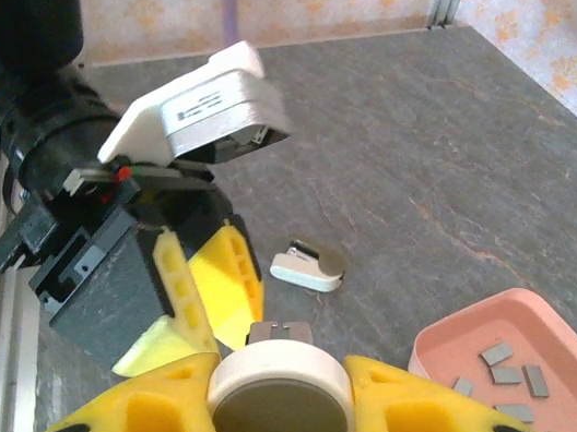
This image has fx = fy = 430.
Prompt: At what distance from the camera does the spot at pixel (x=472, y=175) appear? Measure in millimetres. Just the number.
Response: 513

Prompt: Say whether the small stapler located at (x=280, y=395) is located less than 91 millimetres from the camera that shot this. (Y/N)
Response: Y

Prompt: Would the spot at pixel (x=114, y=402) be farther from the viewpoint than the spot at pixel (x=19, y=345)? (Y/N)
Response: N

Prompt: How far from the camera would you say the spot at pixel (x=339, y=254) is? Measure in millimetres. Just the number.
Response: 395

